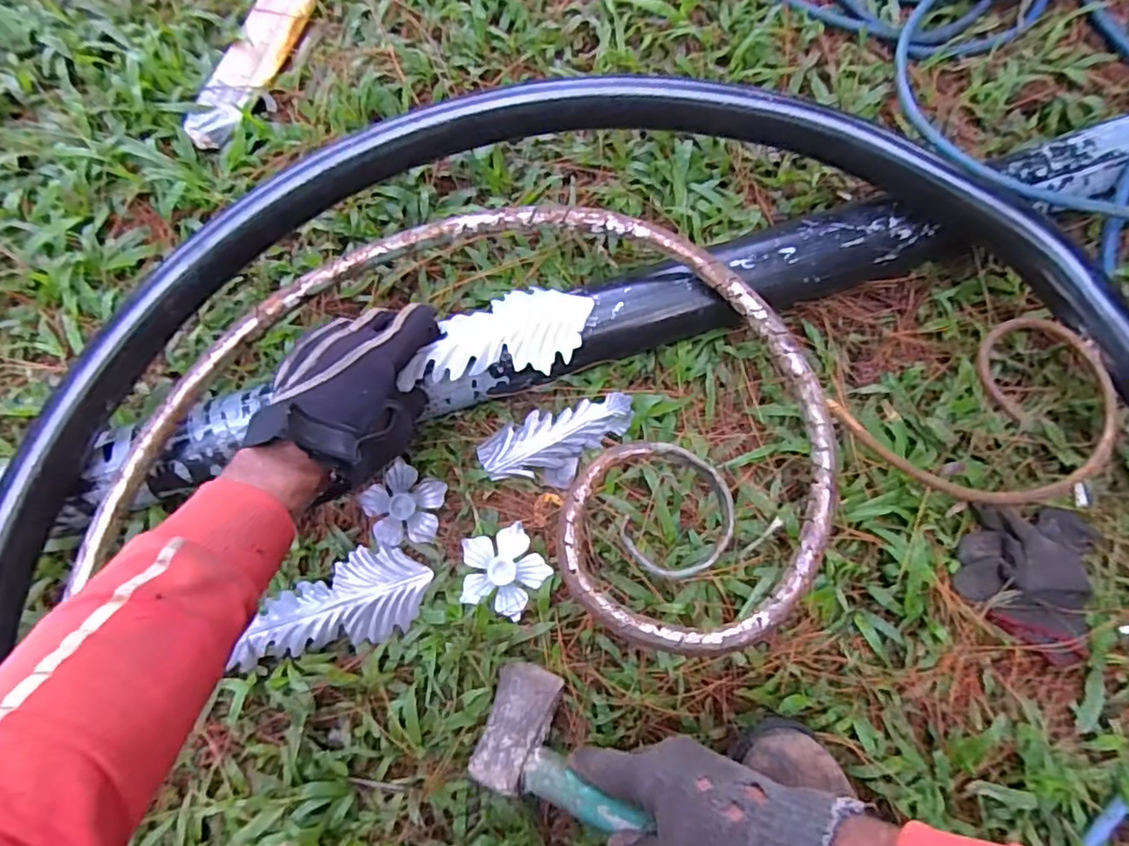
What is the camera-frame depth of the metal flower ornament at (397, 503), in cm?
55.4
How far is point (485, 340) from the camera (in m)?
0.503
